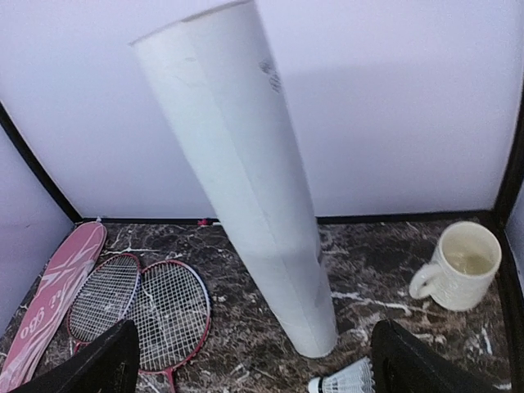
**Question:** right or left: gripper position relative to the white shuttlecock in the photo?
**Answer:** left

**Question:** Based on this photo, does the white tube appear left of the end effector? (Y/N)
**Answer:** Y

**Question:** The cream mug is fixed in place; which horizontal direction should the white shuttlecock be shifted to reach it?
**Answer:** right

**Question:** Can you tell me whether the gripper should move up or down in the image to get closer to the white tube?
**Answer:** up

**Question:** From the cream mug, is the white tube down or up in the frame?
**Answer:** up

